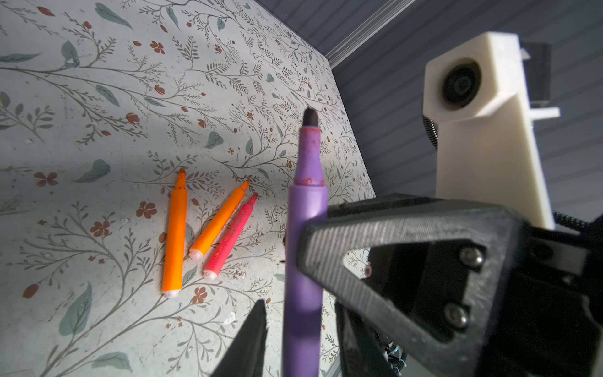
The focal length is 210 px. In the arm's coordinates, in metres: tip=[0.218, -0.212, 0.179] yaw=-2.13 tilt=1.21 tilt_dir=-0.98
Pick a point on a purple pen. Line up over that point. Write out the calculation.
Purple pen: at (303, 276)
Going straight down, the gripper lands at: (300, 311)
Gap right in the image ≈ -0.019 m
Gap up in the image ≈ 0.008 m
Image right, in the arm's axes = (cos(yaw), sin(yaw)) = (cos(-2.13), sin(-2.13)) = (-0.531, -0.848)
Image up, in the arm's axes = (-sin(yaw), cos(yaw)) = (0.848, -0.531)
Move = gap right × image right + gap up × image up = -0.019 × (-0.531, -0.848) + 0.008 × (0.848, -0.531) = (0.017, 0.012) m
Goal = tip + move = (0.218, -0.212) + (0.017, 0.012) = (0.235, -0.200) m
Distance to move = √(0.017² + 0.012²) = 0.021 m
Lined up before moving (within 0.02 m)? 0.021 ≥ 0.02, so no
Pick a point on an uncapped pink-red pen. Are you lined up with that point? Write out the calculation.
Uncapped pink-red pen: at (230, 237)
Going straight down, the gripper lands at: (300, 311)
Gap right in the image ≈ 0.043 m (measured in the arm's xy plane; from this camera angle, the point appears left of the landing spot)
Gap up in the image ≈ 0.080 m
Image right, in the arm's axes = (cos(yaw), sin(yaw)) = (cos(-2.13), sin(-2.13)) = (-0.531, -0.848)
Image up, in the arm's axes = (-sin(yaw), cos(yaw)) = (0.848, -0.531)
Move = gap right × image right + gap up × image up = 0.043 × (-0.531, -0.848) + 0.080 × (0.848, -0.531) = (0.045, -0.079) m
Goal = tip + move = (0.218, -0.212) + (0.045, -0.079) = (0.263, -0.291) m
Distance to move = √(0.045² + (-0.079)²) = 0.091 m
Lined up (within 0.02 m)? 0.091 ≥ 0.02, so no
